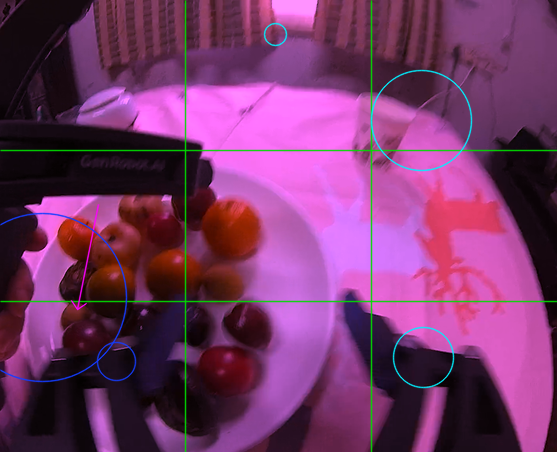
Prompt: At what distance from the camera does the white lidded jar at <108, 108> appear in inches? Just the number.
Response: 13.3

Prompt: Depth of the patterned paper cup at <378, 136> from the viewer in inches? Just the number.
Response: 9.8

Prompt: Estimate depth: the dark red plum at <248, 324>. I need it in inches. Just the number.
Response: 4.8

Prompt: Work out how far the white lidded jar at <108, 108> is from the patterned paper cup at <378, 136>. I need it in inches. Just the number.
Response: 18.2

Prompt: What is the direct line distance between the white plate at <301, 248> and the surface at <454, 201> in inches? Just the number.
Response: 8.4

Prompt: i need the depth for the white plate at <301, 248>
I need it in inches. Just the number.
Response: 7.0

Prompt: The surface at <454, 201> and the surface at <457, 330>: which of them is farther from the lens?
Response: surface at <454, 201>

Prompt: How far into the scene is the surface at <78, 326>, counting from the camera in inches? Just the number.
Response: 4.2

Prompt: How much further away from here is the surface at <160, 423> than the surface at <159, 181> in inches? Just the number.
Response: 0.8

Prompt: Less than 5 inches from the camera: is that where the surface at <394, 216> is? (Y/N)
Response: N

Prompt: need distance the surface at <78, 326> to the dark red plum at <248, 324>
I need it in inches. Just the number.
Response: 4.4

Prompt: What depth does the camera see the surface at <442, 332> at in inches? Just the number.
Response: 5.7

